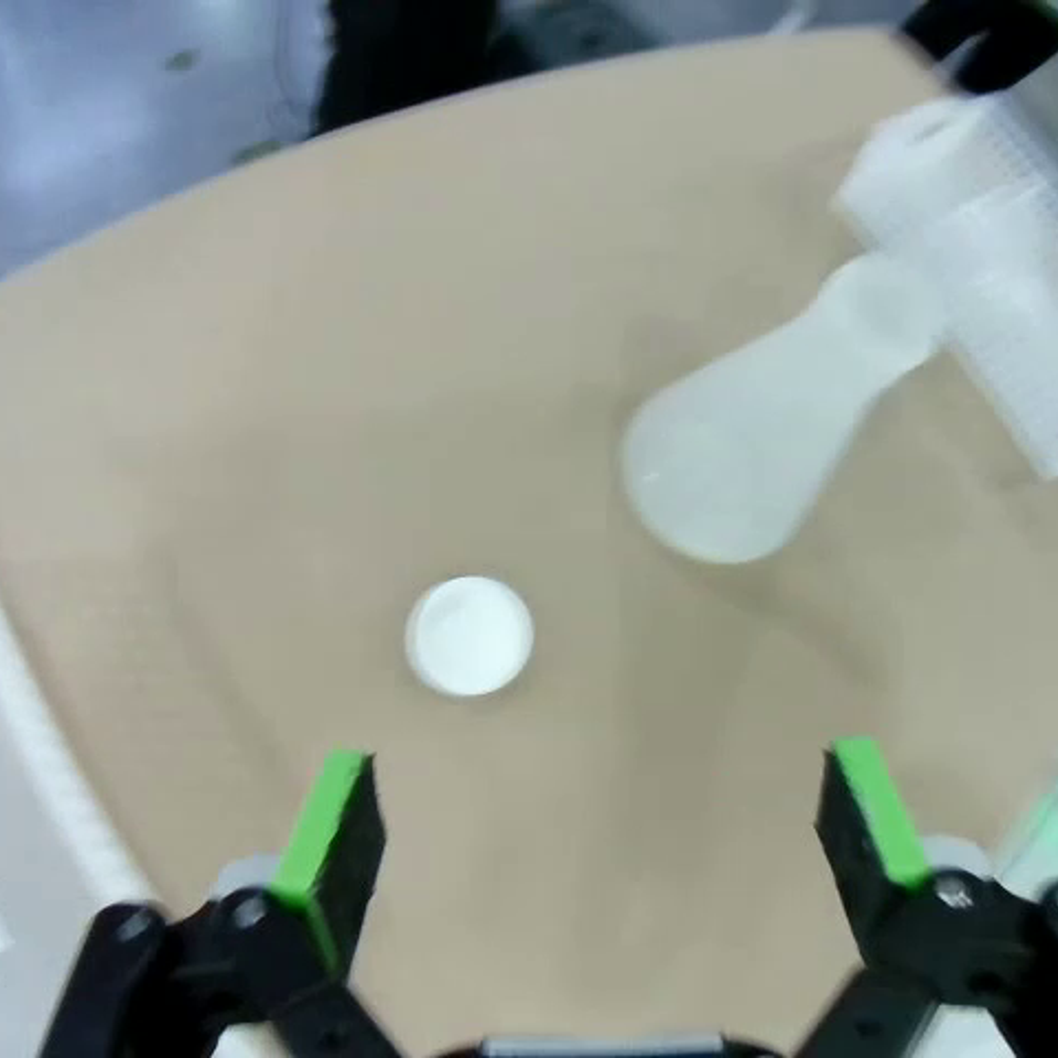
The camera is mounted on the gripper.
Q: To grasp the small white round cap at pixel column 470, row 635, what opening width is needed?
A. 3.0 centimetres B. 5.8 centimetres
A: B. 5.8 centimetres
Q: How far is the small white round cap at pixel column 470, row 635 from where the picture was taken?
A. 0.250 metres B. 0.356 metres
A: B. 0.356 metres
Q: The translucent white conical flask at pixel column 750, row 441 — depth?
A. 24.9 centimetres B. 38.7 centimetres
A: B. 38.7 centimetres
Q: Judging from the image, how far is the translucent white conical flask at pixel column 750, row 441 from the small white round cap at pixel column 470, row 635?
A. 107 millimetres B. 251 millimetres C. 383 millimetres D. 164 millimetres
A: D. 164 millimetres
